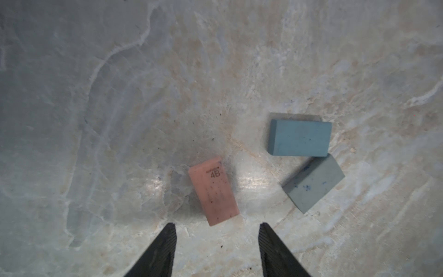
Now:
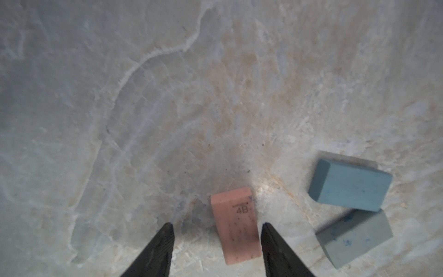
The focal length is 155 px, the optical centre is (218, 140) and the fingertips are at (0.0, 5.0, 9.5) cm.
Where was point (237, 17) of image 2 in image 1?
[179, 12]
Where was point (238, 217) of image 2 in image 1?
[212, 181]
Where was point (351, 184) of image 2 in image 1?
[298, 135]
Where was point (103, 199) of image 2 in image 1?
[90, 183]
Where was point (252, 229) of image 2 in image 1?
[226, 190]
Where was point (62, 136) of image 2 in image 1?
[47, 131]
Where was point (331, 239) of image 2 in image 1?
[293, 186]
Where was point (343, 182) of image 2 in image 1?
[291, 134]
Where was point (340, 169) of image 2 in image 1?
[286, 123]
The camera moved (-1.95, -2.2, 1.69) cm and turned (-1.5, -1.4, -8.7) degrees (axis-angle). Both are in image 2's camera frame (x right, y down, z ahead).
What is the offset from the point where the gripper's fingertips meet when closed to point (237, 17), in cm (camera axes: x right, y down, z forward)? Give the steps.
Match in image 1: (179, 12)
Lens distortion: small
With the camera's turn undone = (179, 12) rotated by (1.5, 1.4, 8.7) degrees = (203, 1)
Disparity in x = 203 - 237 = -34 px
Pixels from centre = 203 - 218 = -15 px
Depth = (focal length × move right - pixels from centre × move ahead) / disparity = (155 × (-1.95) - (-15) × 1.69) / (-34) = (-302.25 - (-25.35)) / (-34) = -276.9 / (-34) = 8.1 cm
Right of the camera ≈ 1.0 cm
Down from the camera ≈ -6.0 cm
Offset = (right, down, depth) - fingertips = (1.0, -6.0, 8.1) - (0.0, 5.0, 9.5) = (1.0, -11.0, -1.4) cm
Would the fingertips close on that exact spot? no
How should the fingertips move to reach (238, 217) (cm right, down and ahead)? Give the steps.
Match in image 1: (212, 181)
Lens distortion: small
With the camera's turn undone = (212, 181) rotated by (1.5, 1.4, 8.7) degrees = (210, 176)
Disparity in y = 176 - 217 = -41 px
Pixels from centre = 176 - 140 = 36 px
Depth = (focal length × move down - pixels from centre × move ahead) / disparity = (155 × (-2.2) - 36 × 1.69) / (-41) = (-341 - 60.84) / (-41) = -401.84 / (-41) = 9.8 cm
Right of the camera ≈ 1.2 cm
Down from the camera ≈ 4.5 cm
Offset = (right, down, depth) - fingertips = (1.2, 4.5, 9.8) - (0.0, 5.0, 9.5) = (1.2, -0.5, 0.3) cm
Would the fingertips close on that exact spot? yes
